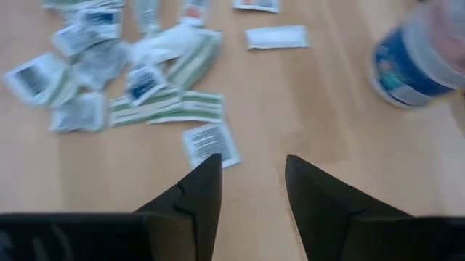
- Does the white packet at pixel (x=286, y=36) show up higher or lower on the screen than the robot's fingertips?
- The white packet at pixel (x=286, y=36) is higher in the photo.
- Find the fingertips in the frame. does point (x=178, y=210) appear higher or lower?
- Point (x=178, y=210) is lower in the frame.
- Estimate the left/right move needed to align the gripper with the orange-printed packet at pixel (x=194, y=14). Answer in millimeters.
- Approximately 62 mm to the left.
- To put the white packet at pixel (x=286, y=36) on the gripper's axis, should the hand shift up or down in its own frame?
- It's up.
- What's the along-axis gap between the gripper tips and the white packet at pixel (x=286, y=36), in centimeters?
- Around 24.5 cm forward.
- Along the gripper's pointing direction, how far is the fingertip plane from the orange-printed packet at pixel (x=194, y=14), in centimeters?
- 24.7 cm ahead.
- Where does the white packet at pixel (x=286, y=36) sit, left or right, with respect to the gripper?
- Right, judging by the image.
